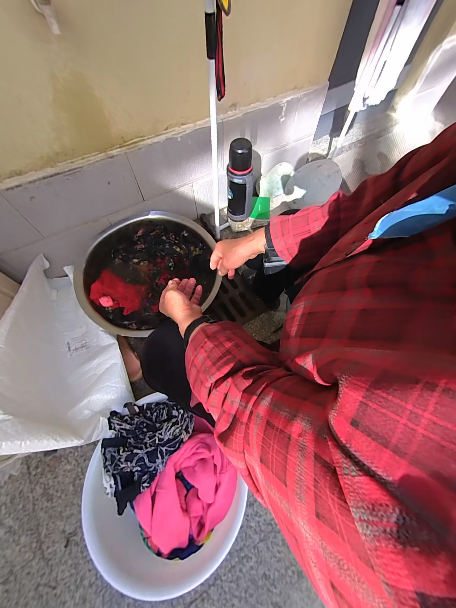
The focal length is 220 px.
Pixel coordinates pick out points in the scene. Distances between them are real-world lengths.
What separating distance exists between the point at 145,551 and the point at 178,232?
1035mm

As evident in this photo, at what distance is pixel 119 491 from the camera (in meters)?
0.570

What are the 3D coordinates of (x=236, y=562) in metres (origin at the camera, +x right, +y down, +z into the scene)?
(0.023, 0.679, 0.571)

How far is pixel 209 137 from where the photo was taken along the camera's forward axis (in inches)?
35.33

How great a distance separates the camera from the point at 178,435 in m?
0.584

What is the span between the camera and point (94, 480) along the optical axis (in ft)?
1.864

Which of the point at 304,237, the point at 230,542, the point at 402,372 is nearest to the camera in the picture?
the point at 402,372

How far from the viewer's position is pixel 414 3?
27.26 inches

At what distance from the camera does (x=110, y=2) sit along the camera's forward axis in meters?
0.498

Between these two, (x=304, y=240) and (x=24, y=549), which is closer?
(x=304, y=240)

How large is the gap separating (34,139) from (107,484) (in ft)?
3.197

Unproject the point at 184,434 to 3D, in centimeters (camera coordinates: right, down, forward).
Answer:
(-12.0, 35.5, 59.4)

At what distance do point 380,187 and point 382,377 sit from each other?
0.882 ft

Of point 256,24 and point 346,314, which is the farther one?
point 256,24

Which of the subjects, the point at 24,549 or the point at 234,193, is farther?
the point at 234,193

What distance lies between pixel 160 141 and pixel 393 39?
87.1cm

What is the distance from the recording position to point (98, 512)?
53.7 cm

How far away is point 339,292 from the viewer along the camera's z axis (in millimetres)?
187

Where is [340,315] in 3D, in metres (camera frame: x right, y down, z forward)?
(0.084, 0.009, 0.163)

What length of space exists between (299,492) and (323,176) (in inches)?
48.47

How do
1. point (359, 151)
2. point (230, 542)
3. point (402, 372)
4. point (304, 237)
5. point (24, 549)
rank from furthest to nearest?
point (359, 151), point (24, 549), point (230, 542), point (304, 237), point (402, 372)

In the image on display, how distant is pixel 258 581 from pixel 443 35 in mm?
2700

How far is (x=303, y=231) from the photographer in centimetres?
36.5
